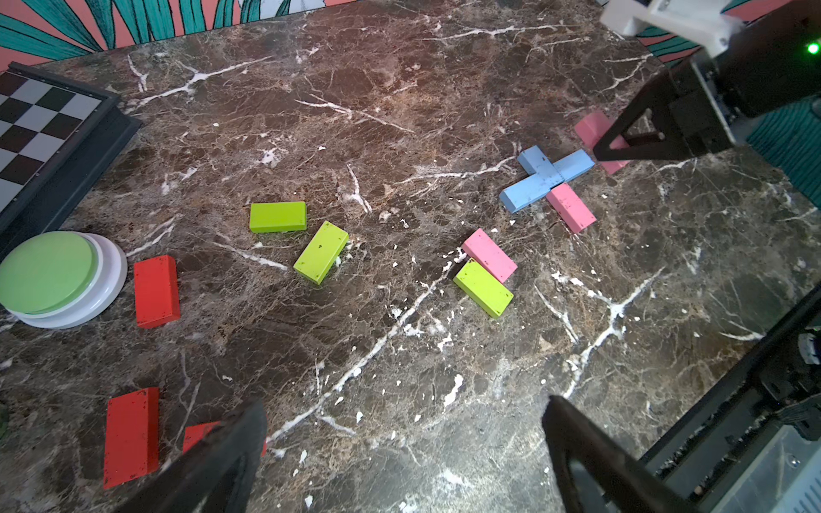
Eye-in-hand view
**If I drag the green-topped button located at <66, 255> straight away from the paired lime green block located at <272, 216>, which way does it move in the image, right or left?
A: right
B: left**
B

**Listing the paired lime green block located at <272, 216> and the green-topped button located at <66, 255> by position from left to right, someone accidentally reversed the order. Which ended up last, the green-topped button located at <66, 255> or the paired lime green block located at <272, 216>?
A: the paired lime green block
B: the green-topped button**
B

